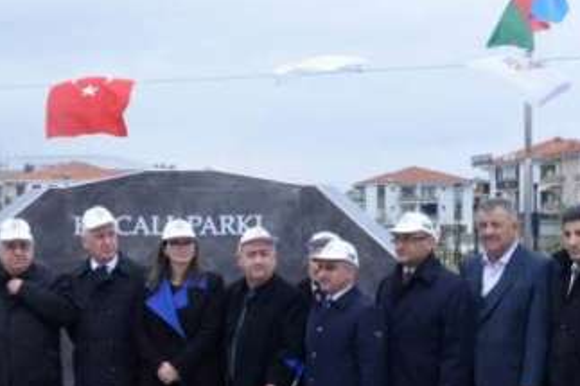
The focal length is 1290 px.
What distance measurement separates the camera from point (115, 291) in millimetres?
6765

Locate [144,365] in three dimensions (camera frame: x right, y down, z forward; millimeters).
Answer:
(-752, 894, 6618)

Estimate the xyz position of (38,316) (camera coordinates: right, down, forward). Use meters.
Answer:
(-1.32, 0.65, 6.66)

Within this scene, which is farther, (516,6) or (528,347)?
(516,6)

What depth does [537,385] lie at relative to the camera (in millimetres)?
6096

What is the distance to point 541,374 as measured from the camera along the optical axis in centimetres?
611

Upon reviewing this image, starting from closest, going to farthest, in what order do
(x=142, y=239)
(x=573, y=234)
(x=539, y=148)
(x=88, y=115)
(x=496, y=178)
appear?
1. (x=573, y=234)
2. (x=142, y=239)
3. (x=88, y=115)
4. (x=496, y=178)
5. (x=539, y=148)

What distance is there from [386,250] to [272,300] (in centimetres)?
216

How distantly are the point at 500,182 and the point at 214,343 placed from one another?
181 feet

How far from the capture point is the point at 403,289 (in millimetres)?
6351

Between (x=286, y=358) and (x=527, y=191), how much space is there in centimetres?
582

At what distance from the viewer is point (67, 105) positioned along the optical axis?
1131 cm

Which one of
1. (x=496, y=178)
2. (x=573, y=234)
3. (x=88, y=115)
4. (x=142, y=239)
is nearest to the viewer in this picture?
(x=573, y=234)

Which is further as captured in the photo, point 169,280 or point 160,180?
point 160,180

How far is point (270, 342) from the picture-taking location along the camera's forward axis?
6.53 meters

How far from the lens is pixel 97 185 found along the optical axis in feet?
28.8

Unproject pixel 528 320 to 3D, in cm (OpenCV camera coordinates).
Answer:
(112, 60, 616)

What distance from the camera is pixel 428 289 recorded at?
6256 millimetres

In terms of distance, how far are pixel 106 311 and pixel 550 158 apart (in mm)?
72819

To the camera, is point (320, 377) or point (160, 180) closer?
point (320, 377)

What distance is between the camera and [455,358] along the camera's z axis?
20.2 ft

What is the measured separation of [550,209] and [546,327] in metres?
58.2

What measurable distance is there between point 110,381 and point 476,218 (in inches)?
81.0
